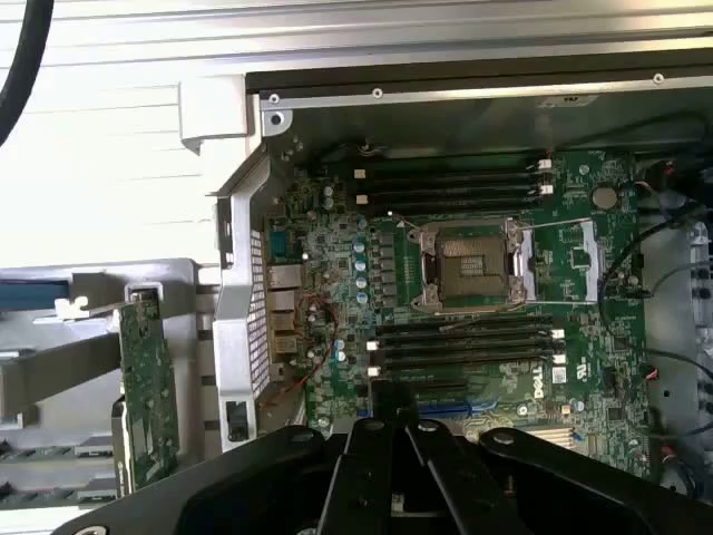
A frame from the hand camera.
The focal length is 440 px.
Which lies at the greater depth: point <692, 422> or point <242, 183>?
point <692, 422>

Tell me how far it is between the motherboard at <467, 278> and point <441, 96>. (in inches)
7.2

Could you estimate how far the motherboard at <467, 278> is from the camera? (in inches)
14.4

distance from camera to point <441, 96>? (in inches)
8.5

